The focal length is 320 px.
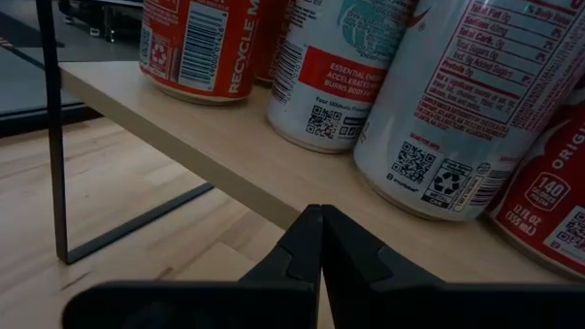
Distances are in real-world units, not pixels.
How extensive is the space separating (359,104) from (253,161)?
58 mm

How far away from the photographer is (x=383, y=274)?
6.0cm

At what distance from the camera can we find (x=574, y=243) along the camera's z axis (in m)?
0.120

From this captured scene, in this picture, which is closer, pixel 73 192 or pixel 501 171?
pixel 501 171

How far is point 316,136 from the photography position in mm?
157

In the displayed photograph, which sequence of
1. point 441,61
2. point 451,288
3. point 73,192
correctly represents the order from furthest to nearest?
point 73,192, point 441,61, point 451,288

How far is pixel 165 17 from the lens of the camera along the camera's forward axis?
0.145 m

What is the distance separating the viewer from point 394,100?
0.127 m

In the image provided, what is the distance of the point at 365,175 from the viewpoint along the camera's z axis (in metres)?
0.141

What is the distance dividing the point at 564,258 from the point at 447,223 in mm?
44

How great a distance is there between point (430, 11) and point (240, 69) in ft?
0.309

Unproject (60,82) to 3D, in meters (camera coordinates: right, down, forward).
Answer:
(-0.121, -0.043, 0.164)

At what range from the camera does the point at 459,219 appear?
0.442 feet

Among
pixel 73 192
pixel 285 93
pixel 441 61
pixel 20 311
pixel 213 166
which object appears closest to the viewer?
pixel 441 61

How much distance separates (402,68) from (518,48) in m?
0.038

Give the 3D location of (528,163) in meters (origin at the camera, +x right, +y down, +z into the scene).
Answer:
(0.100, 0.000, 0.131)

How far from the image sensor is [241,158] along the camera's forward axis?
0.136 meters

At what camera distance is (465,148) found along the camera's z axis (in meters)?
0.117

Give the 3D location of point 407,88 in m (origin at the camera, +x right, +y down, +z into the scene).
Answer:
(0.045, -0.029, 0.121)

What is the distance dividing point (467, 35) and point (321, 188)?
3.00 inches

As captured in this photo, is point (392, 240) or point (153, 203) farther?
point (153, 203)

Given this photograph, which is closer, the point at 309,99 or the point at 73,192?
the point at 309,99

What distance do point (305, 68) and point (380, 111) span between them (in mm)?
40
